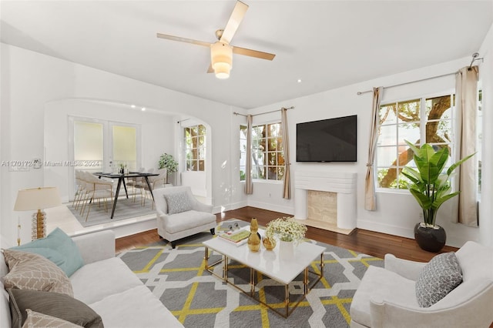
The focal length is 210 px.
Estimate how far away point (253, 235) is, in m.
2.154
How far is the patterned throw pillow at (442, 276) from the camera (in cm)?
119.0
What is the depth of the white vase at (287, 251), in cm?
197.8
